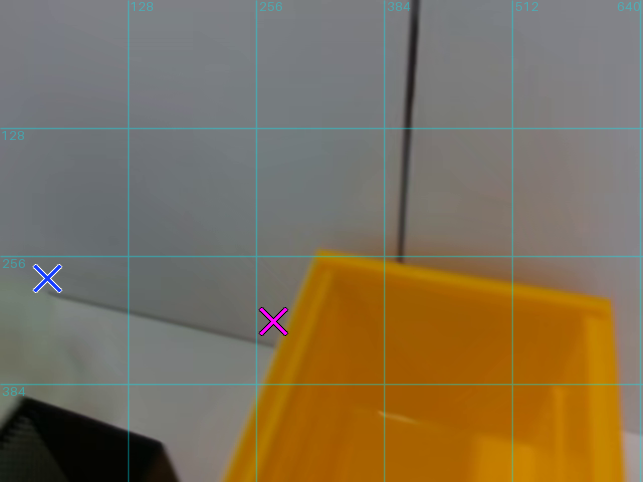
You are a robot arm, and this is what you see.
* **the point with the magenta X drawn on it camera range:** 39.5 cm
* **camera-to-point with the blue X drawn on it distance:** 44.3 cm
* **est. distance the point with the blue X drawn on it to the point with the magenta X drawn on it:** 17.6 cm
